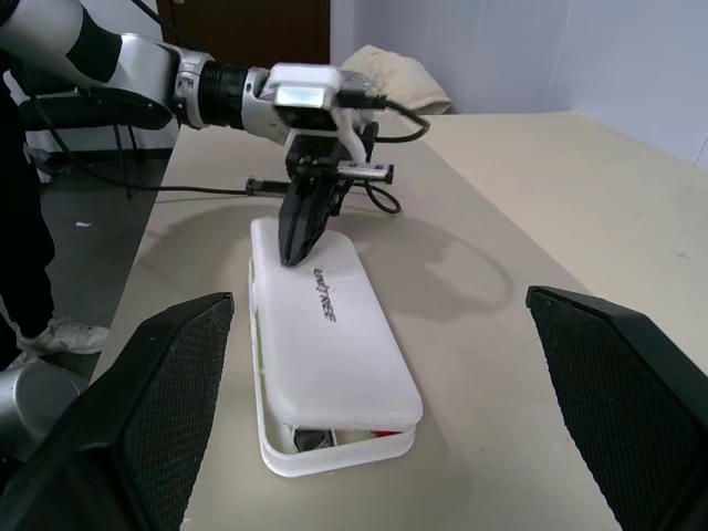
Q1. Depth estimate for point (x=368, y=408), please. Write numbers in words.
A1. twenty-one centimetres

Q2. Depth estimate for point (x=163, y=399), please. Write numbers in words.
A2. seven centimetres

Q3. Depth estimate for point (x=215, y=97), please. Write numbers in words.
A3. thirty-five centimetres

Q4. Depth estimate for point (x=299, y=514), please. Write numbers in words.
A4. twenty centimetres

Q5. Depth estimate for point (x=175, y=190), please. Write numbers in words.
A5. forty-six centimetres

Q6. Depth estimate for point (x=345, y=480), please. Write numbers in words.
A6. twenty-one centimetres

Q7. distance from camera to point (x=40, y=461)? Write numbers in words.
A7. five centimetres

